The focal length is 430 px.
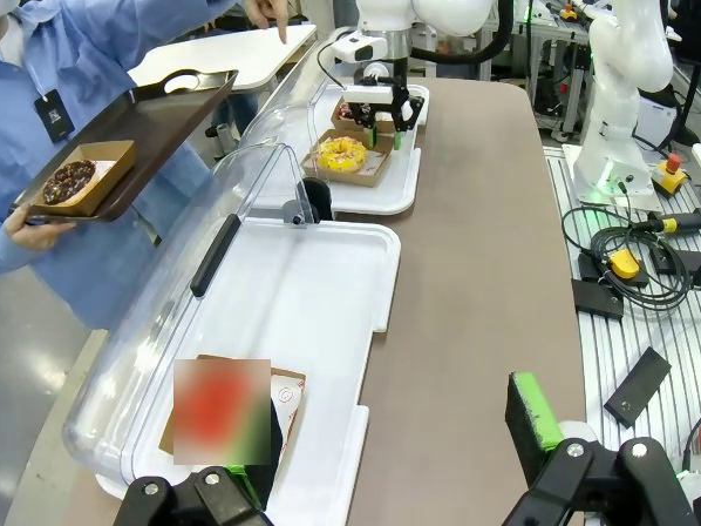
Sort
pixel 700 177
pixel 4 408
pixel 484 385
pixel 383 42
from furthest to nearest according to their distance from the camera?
pixel 700 177 → pixel 4 408 → pixel 383 42 → pixel 484 385

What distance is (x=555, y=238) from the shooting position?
609mm

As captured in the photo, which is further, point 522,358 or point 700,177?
point 700,177

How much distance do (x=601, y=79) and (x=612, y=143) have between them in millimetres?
144

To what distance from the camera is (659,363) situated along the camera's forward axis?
570mm

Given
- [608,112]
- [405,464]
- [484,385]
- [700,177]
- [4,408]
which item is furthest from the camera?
[700,177]

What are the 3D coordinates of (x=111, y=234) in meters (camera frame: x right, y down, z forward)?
(-0.388, -0.048, 0.616)

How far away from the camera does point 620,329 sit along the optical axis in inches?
25.37

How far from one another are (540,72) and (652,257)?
218.8 cm

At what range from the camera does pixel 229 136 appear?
1.716 metres

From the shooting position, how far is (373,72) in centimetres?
62.3

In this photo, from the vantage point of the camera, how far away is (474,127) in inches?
32.76

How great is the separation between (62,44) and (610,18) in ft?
3.376

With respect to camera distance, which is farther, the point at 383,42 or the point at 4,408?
the point at 4,408

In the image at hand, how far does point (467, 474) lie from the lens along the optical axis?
39.9 cm

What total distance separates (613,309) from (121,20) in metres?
0.954

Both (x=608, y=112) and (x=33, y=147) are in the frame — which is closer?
(x=33, y=147)

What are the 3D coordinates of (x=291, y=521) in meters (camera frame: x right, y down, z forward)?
(-0.061, 0.263, 0.375)

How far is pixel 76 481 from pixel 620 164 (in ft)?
3.768

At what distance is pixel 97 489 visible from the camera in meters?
0.402

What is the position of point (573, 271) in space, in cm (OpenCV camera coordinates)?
(42.4, 1.6, 73.2)

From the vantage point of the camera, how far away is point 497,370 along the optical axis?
47.7 centimetres

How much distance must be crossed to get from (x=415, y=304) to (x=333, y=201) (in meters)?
0.223
